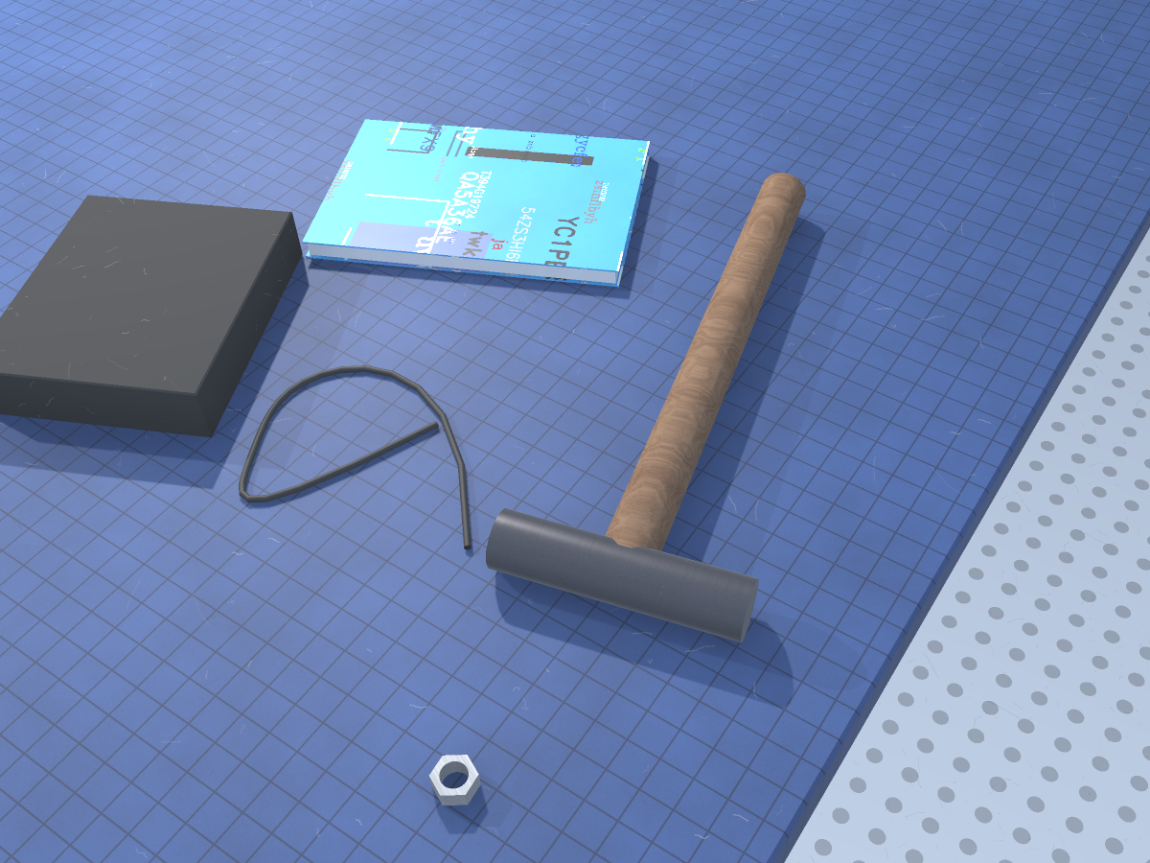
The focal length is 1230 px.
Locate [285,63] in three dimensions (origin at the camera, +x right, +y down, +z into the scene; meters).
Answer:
(-0.191, -0.243, 0.810)

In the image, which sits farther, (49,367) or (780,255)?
(780,255)

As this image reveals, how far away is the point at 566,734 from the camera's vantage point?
0.473m

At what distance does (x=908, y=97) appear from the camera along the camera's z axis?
2.496ft

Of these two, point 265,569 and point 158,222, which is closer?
point 265,569

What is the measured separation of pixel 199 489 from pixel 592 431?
0.601 feet

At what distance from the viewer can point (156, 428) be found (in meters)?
0.585

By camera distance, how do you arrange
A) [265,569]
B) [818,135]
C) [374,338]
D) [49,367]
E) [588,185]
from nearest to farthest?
[265,569] → [49,367] → [374,338] → [588,185] → [818,135]

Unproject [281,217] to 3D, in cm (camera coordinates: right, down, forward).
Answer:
(-15.5, -11.3, 64.9)

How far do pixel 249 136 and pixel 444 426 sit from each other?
0.933ft

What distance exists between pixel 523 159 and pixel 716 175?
0.368ft

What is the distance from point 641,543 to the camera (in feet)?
1.654

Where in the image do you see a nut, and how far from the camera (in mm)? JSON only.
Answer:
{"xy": [448, 768], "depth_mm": 461}

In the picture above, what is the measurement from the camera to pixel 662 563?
1.621 feet

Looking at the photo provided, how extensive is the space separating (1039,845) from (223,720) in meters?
0.971

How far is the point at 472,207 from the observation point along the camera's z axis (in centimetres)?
68.1

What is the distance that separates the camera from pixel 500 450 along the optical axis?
1.881ft

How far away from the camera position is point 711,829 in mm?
446

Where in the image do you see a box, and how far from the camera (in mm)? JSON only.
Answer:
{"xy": [145, 314], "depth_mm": 600}
